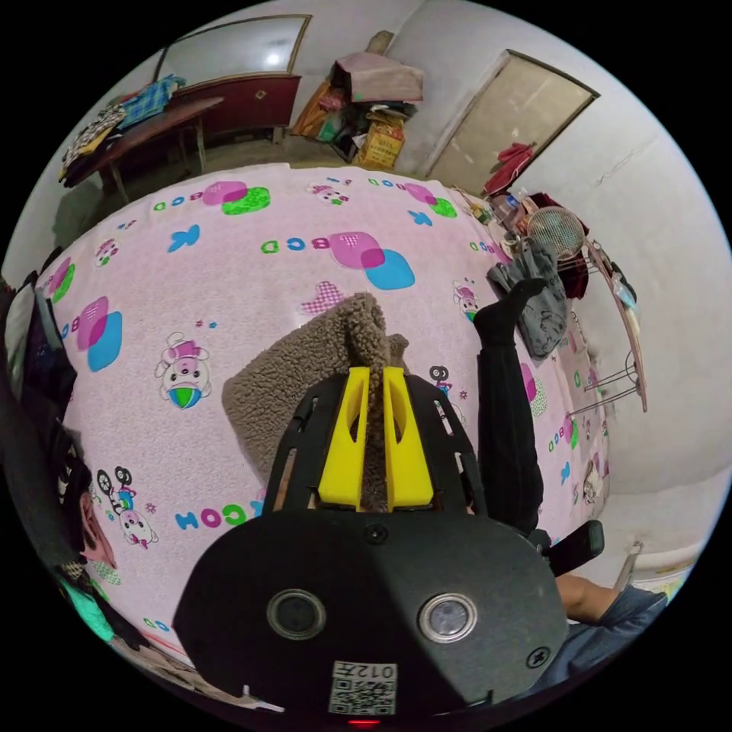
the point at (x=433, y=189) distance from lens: 650 mm
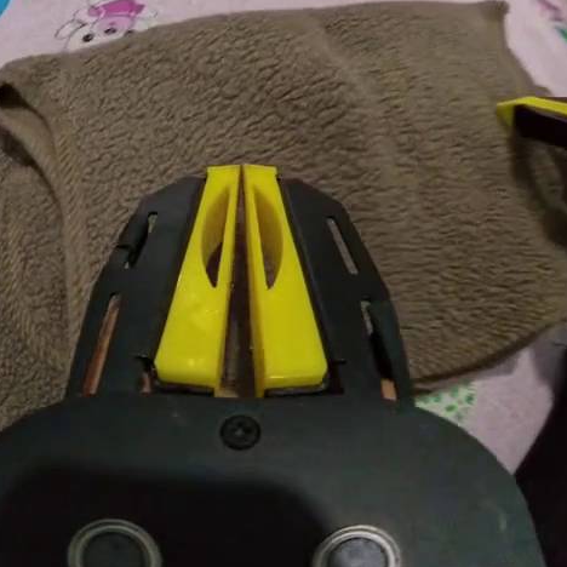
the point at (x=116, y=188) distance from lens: 182 mm
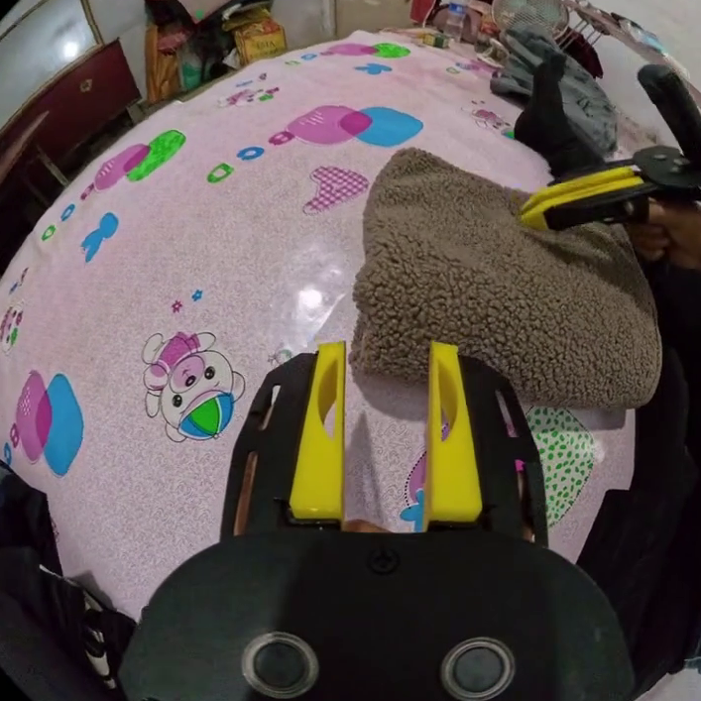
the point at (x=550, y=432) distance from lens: 239 mm
